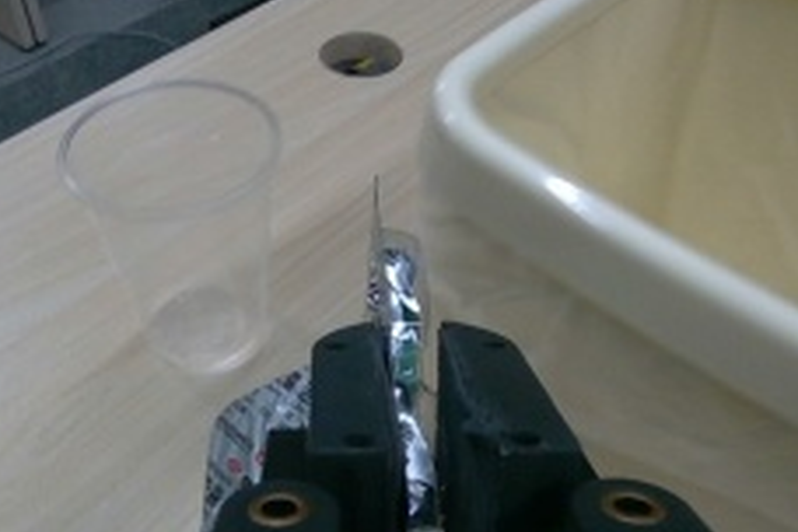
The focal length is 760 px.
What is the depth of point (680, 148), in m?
0.280
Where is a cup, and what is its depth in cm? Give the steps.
Location: (166, 155)
Edge pixels: (169, 82), (169, 358)
Apparent span = 358 - 82 = 276 px
Physical span ≈ 10.2 cm
Depth = focal length · physical span / apparent span = 760 · 10.2 / 276 = 28.1 cm
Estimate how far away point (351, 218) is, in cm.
35.9
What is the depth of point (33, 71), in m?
1.583
